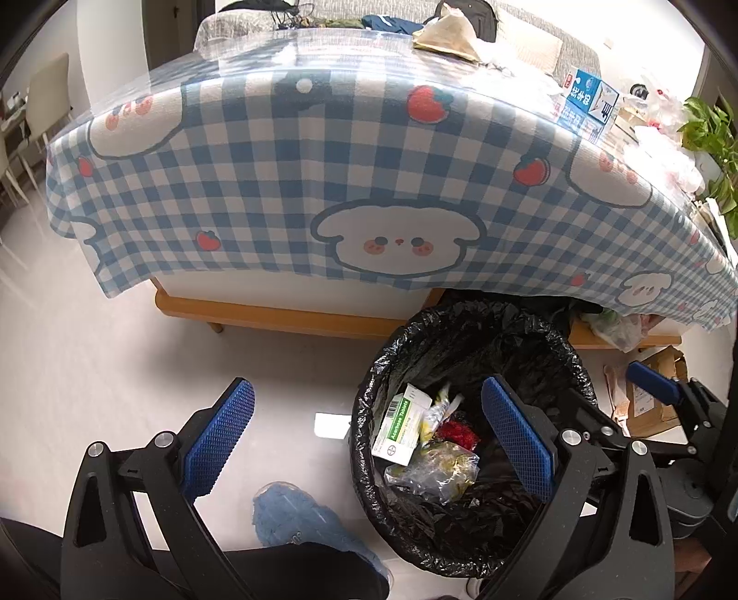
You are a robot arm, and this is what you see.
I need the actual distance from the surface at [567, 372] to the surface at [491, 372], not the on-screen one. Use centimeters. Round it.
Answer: 11 centimeters
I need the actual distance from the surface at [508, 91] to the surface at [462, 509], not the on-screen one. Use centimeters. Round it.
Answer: 46 centimeters
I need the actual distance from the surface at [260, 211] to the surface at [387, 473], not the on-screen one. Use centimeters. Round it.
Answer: 39 centimeters
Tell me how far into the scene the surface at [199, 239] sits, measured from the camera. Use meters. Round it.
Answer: 0.21 meters
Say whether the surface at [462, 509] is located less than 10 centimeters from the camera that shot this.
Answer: No
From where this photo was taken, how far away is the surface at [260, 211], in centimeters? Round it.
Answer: 19 centimeters
